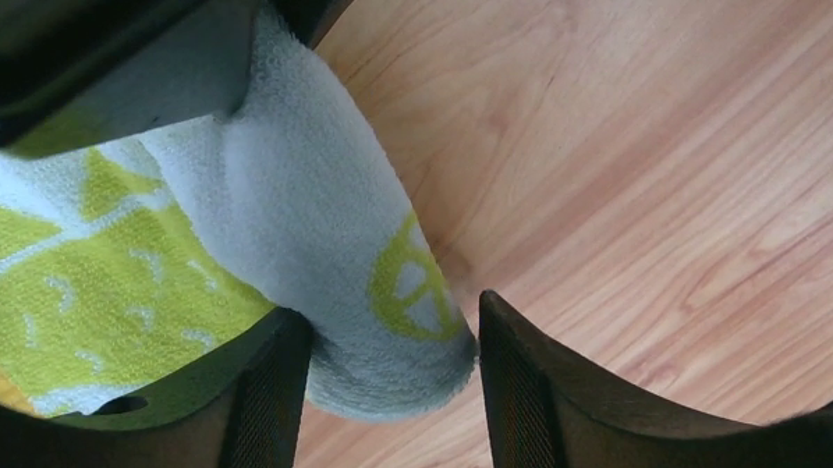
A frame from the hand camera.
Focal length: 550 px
Measured at the fingertips, my distance to the towel at (109, 262) is 3.0 in.
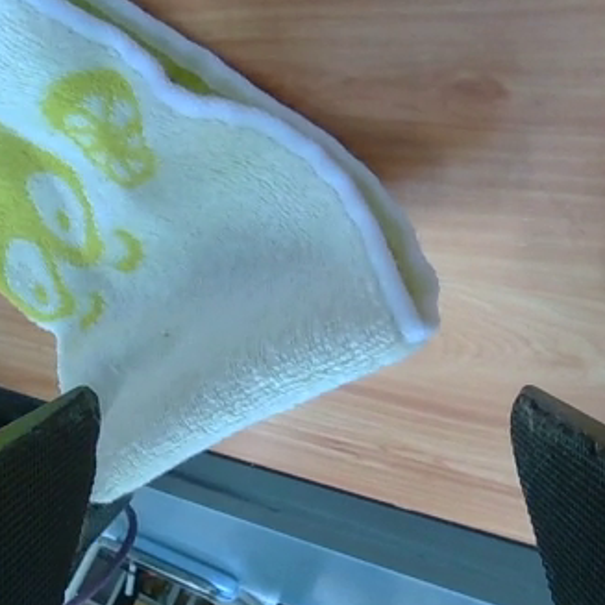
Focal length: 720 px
Measured at the fingertips, my distance to the towel at (219, 269) is 1.6 in.
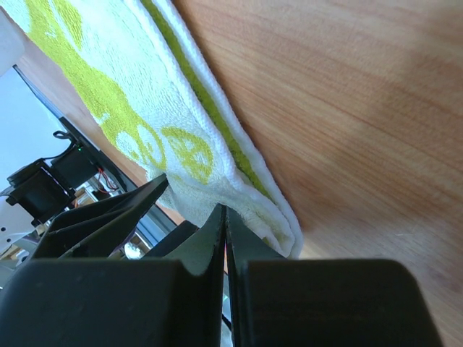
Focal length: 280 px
Measured at the fingertips, my distance to the towel at (129, 56) is 3.4 in.
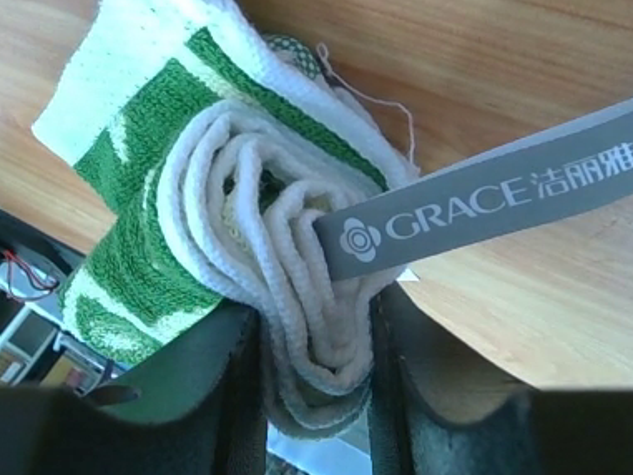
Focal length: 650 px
Measured at the fingertips, my distance to the grey label at (552, 175) is 2.7 in.
